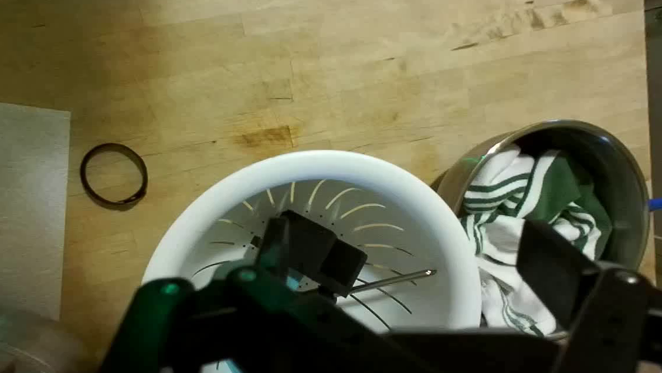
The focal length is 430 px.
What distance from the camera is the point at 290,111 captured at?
443 mm

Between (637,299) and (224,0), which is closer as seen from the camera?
(637,299)

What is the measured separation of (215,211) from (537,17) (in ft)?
1.362

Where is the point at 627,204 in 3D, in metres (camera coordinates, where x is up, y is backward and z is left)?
(-0.018, -0.440, -0.297)

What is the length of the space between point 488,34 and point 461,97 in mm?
73

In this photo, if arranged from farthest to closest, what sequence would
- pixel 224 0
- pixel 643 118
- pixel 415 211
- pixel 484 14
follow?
pixel 643 118 > pixel 484 14 > pixel 224 0 > pixel 415 211

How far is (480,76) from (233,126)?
275 millimetres

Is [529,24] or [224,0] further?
[529,24]

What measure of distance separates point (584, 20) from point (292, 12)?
1.092 feet

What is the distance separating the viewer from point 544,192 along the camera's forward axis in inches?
17.14

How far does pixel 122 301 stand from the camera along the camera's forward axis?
17.24 inches

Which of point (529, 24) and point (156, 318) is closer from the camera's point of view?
point (156, 318)

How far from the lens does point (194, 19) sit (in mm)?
411

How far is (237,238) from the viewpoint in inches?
16.75

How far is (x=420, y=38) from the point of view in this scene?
1.510ft

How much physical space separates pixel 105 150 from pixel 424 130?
0.329m

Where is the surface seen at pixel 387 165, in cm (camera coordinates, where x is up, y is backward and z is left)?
(1.5, -31.5, -4.1)

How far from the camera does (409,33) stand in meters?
0.457

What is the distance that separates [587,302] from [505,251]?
0.353 meters

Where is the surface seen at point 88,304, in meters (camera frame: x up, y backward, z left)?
(-0.120, -0.432, 0.248)

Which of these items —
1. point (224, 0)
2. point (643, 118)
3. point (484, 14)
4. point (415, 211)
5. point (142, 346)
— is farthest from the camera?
point (643, 118)

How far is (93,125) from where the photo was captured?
0.406m

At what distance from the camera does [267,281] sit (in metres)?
0.112
